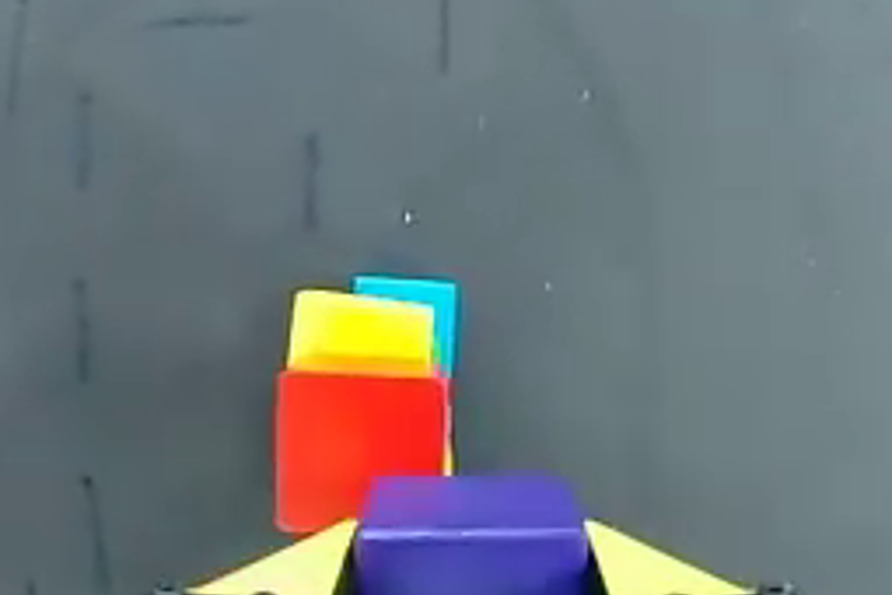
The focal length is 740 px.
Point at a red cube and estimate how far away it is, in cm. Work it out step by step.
Position in the image: (365, 449)
Edges: (278, 453), (442, 453)
Size in the image = 442 - 278 = 164 px
Actual size ≈ 2.9 cm
Distance = focal length × actual size / size in the image = 740 × 2.9 / 164 = 13.1 cm
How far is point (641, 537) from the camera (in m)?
0.251
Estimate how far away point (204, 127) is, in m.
0.240
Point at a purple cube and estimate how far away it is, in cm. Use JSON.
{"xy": [473, 586], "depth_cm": 9.6}
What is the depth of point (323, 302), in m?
0.159
